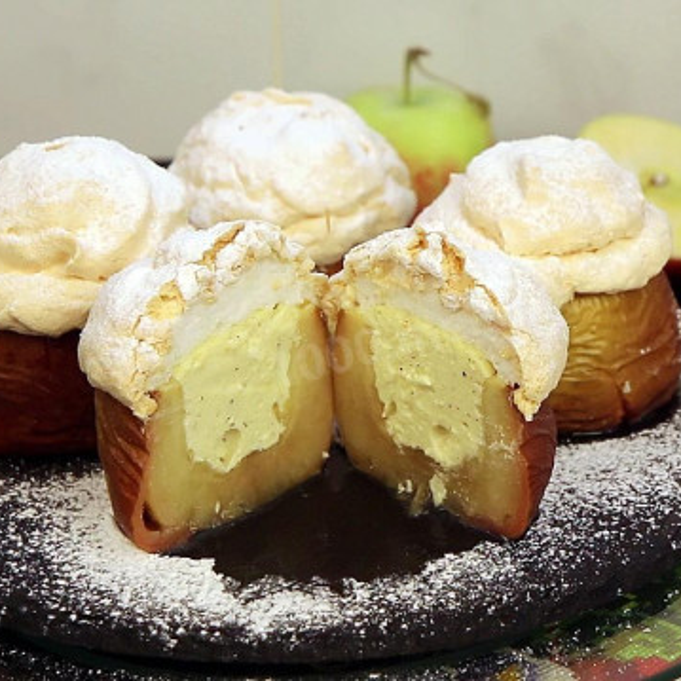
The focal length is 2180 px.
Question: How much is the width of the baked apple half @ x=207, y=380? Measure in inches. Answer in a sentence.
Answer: The physical width of the baked apple half @ x=207, y=380 comes out to 2.8 in.

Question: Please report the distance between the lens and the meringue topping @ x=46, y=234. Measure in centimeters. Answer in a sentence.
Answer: The depth of the meringue topping @ x=46, y=234 is 61.0 cm.

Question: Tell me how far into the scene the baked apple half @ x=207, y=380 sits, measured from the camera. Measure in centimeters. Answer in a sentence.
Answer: The baked apple half @ x=207, y=380 has a depth from the camera of 59.3 cm.

